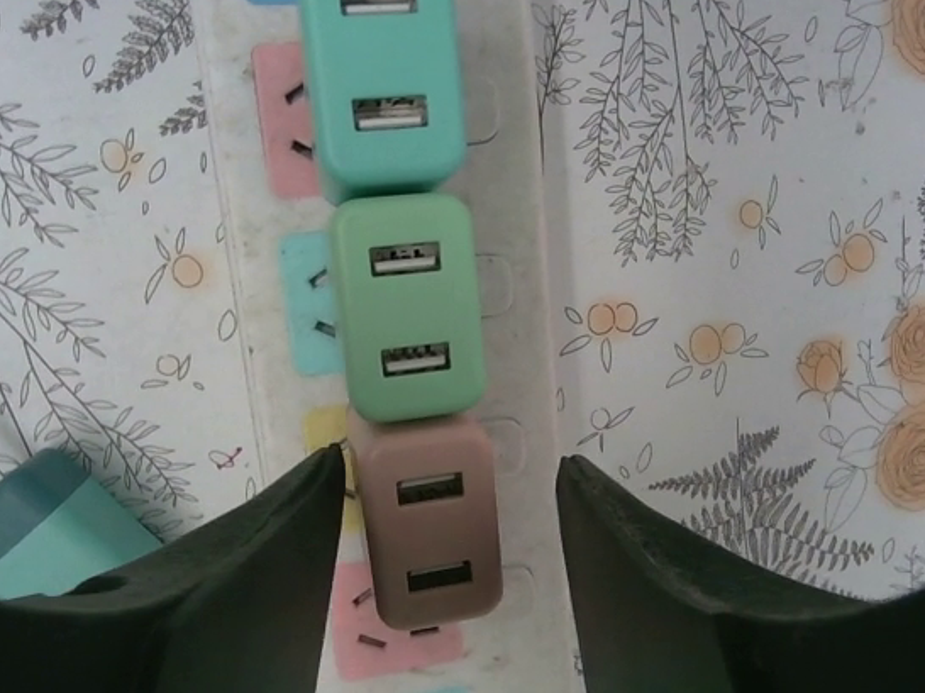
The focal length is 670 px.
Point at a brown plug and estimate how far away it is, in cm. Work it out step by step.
Pixel: (434, 527)
Opposite edges: (416, 422), (449, 622)
Span in pixels = sqrt((449 - 416)^2 + (622 - 422)^2) = 203 px
Physical span: about 4.0 cm
Depth = focal length * physical span / span in pixels = 670 * 4.0 / 203 = 13.2 cm
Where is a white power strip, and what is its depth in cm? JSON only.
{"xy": [519, 182], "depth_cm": 16.3}
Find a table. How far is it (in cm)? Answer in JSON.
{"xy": [761, 182], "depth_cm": 20.7}
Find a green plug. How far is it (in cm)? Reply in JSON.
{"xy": [405, 309], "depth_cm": 11.8}
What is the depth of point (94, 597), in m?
0.068
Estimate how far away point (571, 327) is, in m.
0.204
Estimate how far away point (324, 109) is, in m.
0.109
